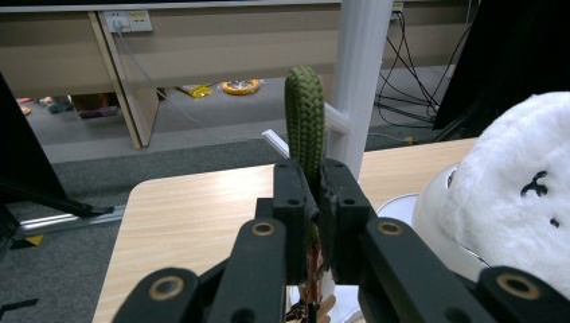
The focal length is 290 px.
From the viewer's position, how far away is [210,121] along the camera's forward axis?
1856mm

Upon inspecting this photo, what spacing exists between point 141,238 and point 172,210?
4.8 centimetres

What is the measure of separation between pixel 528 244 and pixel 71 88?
1.66 m

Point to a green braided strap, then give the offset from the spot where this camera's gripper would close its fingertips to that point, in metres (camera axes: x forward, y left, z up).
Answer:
(304,127), offset (-0.018, 0.003, 0.019)

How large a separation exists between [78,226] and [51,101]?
1.24 meters

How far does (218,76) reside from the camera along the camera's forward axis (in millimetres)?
1487

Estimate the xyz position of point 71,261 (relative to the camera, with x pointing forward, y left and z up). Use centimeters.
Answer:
(102.5, 75.4, -35.4)

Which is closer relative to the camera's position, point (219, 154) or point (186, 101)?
point (219, 154)

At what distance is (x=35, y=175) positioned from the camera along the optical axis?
39.69 inches

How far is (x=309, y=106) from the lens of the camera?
0.09m

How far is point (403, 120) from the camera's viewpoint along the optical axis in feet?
6.18

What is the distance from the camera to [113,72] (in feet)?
4.30

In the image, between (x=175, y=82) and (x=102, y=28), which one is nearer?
(x=102, y=28)

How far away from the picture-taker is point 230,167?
148.9 cm

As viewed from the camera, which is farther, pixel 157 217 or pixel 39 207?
pixel 39 207

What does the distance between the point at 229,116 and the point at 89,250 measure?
1112 millimetres

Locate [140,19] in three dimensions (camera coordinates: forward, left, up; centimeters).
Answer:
(121.3, 60.4, 59.5)

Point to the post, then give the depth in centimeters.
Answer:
(362, 74), 12.4 centimeters

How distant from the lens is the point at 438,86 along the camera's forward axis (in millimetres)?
1941
